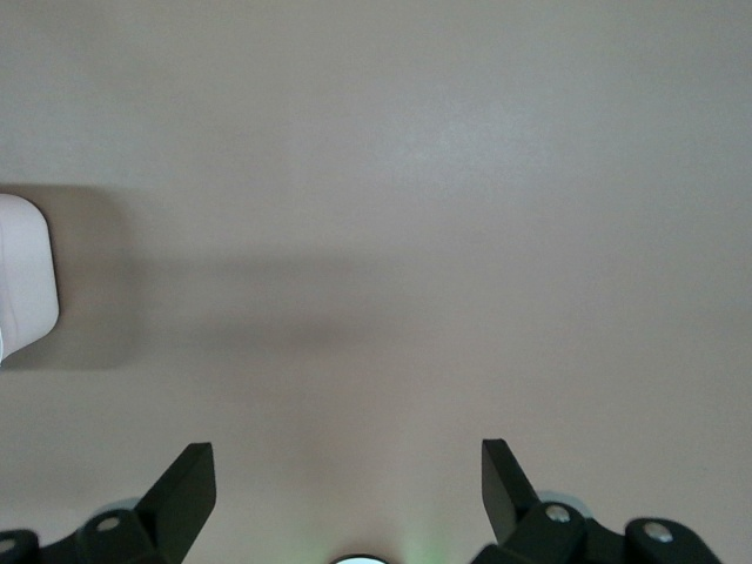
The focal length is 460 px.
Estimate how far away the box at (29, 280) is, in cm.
58.9
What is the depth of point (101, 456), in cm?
68.1
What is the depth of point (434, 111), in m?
0.571
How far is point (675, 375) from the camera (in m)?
0.637
